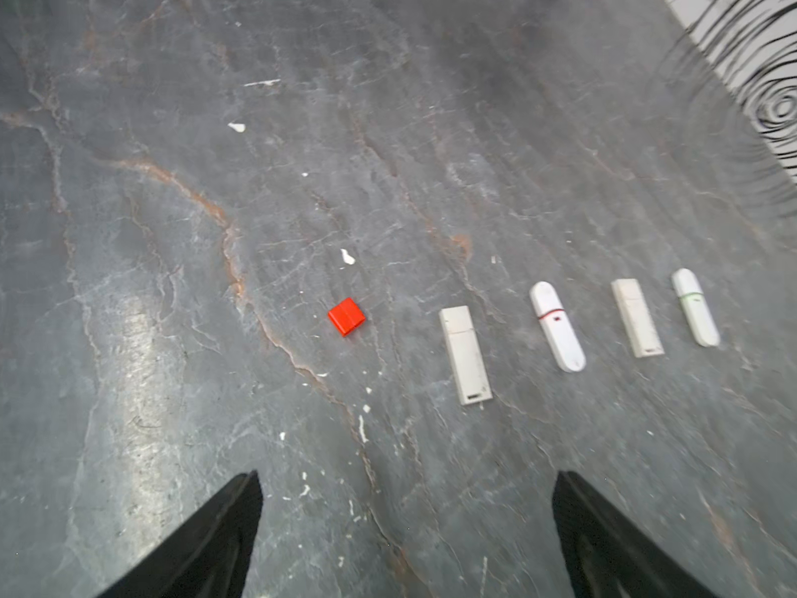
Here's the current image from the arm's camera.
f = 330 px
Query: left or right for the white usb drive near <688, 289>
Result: right
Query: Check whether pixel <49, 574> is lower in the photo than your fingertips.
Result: yes
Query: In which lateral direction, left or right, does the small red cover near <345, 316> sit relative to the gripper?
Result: left
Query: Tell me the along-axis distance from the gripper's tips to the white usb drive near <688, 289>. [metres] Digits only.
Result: 0.184
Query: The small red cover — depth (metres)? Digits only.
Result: 0.196
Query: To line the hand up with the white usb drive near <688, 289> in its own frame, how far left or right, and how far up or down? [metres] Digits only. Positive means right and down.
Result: 0.225, 0.028
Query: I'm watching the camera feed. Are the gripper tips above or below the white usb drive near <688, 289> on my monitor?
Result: below
